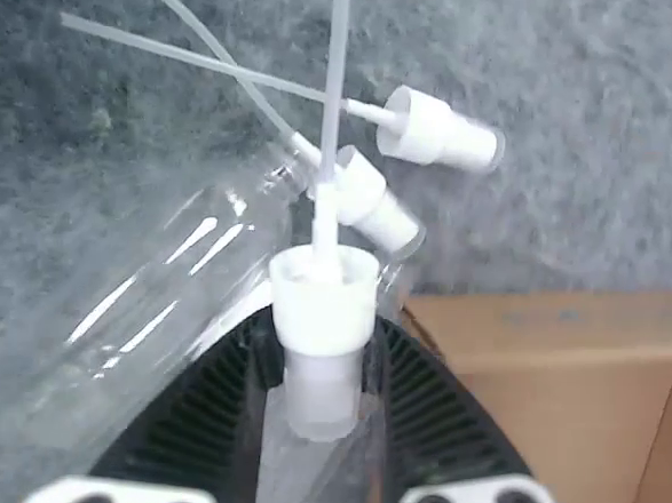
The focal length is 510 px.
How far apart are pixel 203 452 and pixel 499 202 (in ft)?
0.54

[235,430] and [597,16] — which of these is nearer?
[235,430]

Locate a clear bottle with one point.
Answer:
[176, 303]

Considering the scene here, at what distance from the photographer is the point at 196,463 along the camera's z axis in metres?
0.09

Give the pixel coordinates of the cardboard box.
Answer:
(553, 372)

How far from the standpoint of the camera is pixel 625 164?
8.68 inches

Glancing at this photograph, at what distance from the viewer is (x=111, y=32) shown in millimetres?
167

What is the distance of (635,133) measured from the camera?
0.713 feet

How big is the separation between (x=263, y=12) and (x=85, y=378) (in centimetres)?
14.7

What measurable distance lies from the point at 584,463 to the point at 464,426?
22.3cm

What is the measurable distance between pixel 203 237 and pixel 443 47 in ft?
0.37

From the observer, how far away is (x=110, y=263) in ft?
0.61

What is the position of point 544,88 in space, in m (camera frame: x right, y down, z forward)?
(0.083, -0.065, 0.202)

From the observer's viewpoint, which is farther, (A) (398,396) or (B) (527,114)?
(B) (527,114)

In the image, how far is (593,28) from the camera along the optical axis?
0.652ft

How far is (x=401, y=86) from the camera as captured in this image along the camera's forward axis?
7.13 inches

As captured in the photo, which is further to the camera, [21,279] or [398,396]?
[21,279]

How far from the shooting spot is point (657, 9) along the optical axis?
203 millimetres

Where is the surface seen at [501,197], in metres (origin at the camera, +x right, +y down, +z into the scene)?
(0.069, -0.023, 0.213)
